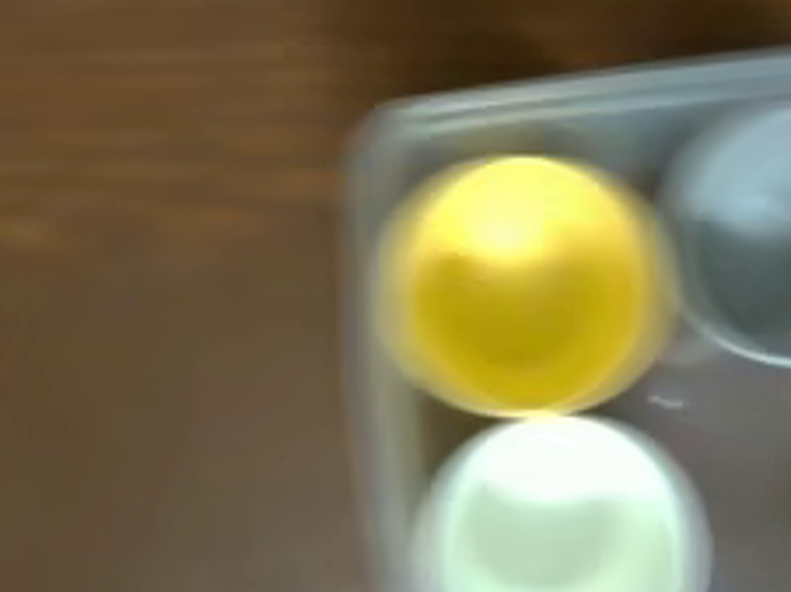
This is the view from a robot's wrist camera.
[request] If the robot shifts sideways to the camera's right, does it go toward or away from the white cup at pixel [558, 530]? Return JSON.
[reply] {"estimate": "toward"}
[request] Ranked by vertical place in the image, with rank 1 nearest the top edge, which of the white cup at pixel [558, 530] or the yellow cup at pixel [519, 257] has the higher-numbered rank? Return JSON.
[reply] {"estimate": "the white cup"}
